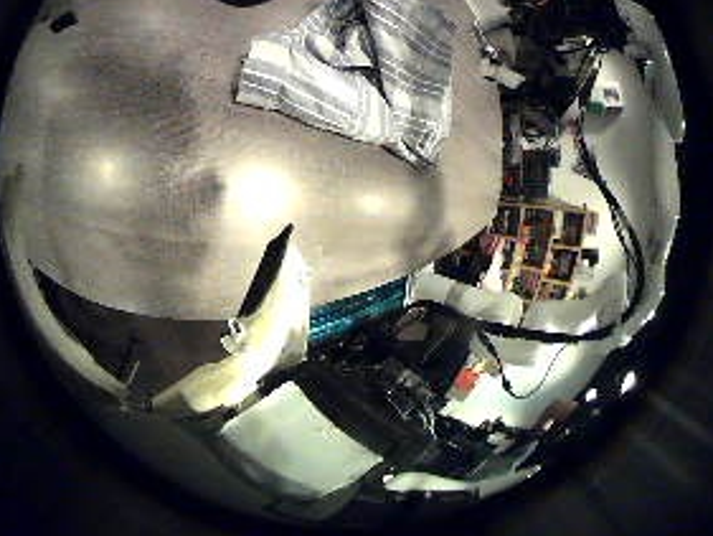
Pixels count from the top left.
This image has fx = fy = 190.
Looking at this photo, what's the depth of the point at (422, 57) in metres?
0.140 meters

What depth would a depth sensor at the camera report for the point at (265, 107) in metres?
0.132 meters

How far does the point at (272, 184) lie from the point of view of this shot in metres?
0.185 meters

